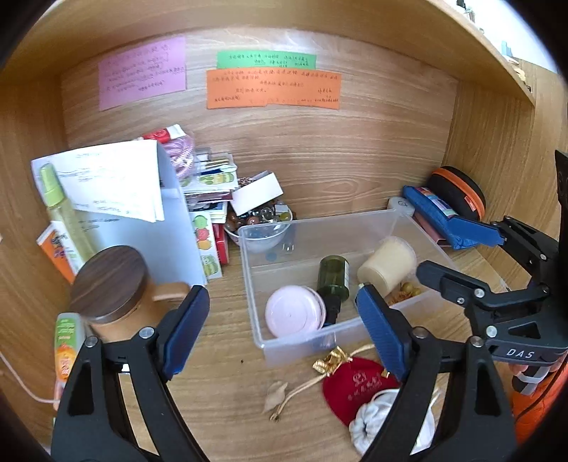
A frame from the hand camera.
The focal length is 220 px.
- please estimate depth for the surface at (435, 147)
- 15.6 in
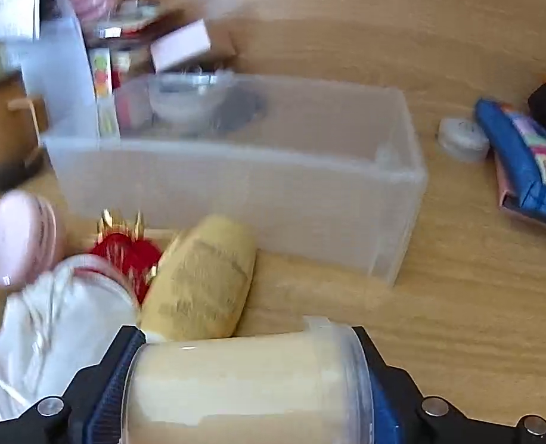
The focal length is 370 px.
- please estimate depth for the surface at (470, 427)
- 2.5 in
